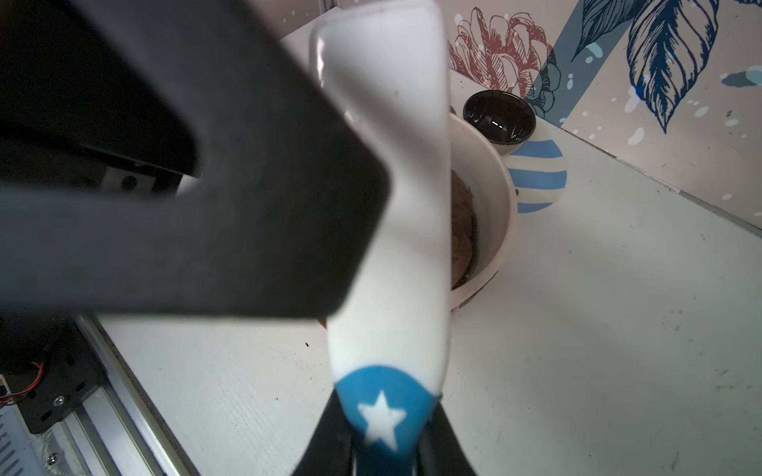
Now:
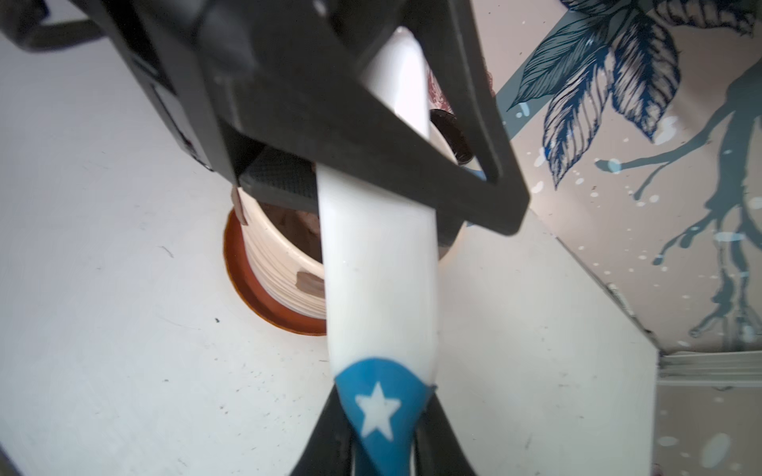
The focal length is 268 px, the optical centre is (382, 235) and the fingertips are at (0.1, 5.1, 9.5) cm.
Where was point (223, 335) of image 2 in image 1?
[313, 357]
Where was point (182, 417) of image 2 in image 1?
[292, 429]
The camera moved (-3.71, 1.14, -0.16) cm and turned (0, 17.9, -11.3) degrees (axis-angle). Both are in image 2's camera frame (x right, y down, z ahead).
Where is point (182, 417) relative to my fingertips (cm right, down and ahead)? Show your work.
In image 1: (292, 429)
Lens distortion: small, but non-square pixels can throw off triangulation
Depth ≈ 24.7 cm
Right of the camera ≈ -18.5 cm
Down from the camera ≈ 15.8 cm
Offset = (right, down, depth) - fingertips = (-18.5, 15.8, 24.7) - (0.1, 5.1, 9.5) = (-18.6, 10.7, 15.2) cm
Between the fingers? no
